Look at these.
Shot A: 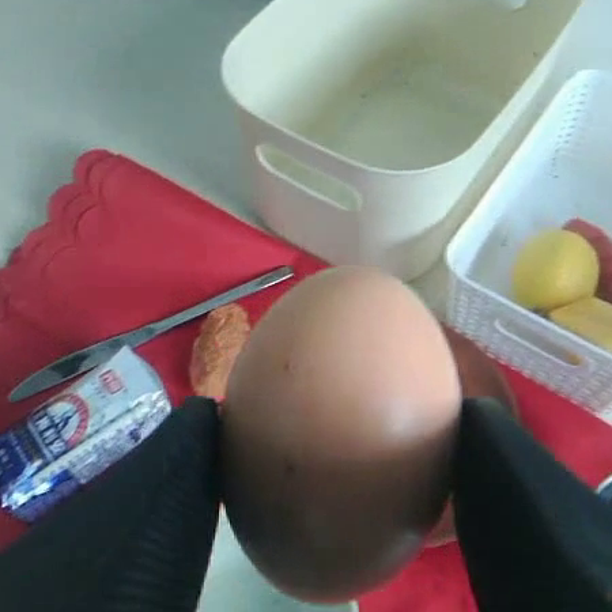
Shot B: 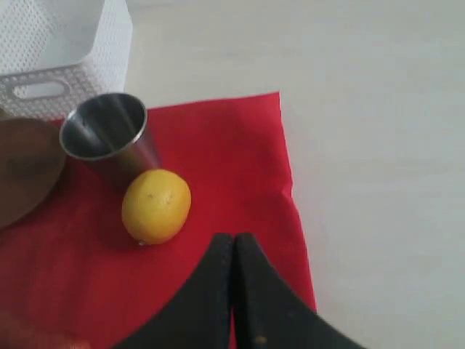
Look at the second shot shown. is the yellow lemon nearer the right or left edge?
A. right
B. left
B. left
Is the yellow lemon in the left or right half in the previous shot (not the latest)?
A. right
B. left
A. right
